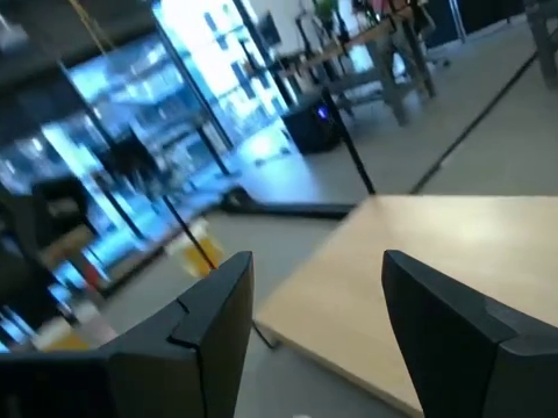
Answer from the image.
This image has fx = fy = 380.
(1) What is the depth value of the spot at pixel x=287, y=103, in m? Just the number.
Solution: 3.562
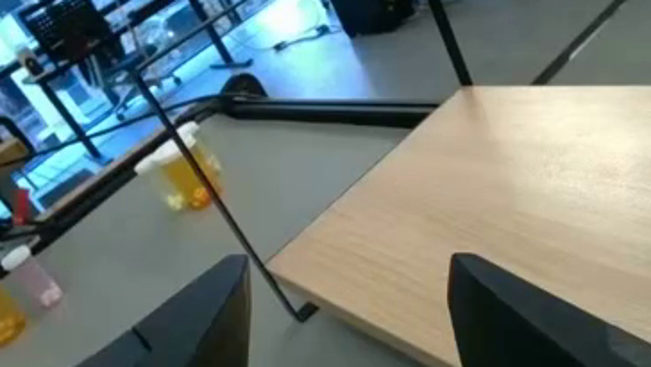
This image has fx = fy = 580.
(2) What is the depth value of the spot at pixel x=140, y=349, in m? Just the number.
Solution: 0.068
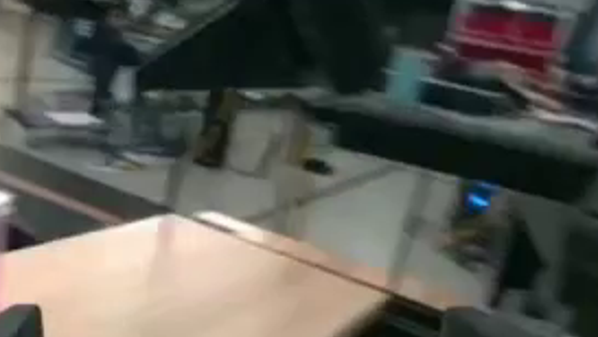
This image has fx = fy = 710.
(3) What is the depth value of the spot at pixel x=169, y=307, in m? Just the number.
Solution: 0.413
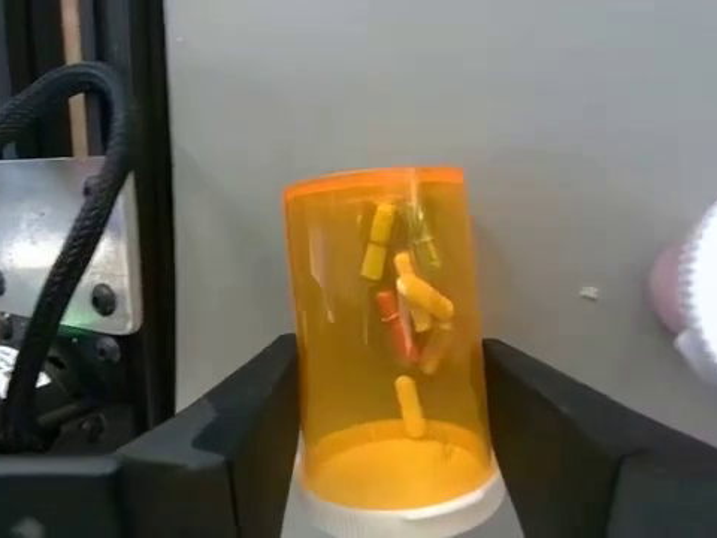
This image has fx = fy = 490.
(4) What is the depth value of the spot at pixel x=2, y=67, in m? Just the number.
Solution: 0.156
